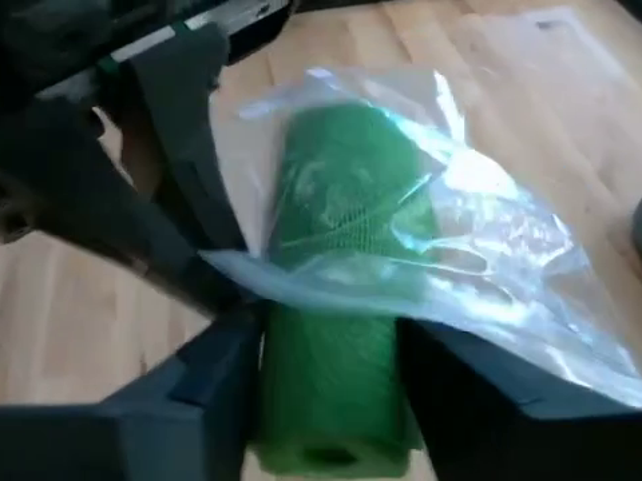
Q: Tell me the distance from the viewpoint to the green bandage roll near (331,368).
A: approximately 8.3 centimeters
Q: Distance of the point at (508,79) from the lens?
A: approximately 39.3 centimeters
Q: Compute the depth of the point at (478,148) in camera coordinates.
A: approximately 34.6 centimeters
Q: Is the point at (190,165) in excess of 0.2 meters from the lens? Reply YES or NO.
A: NO
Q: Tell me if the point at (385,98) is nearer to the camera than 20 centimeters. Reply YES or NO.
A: NO
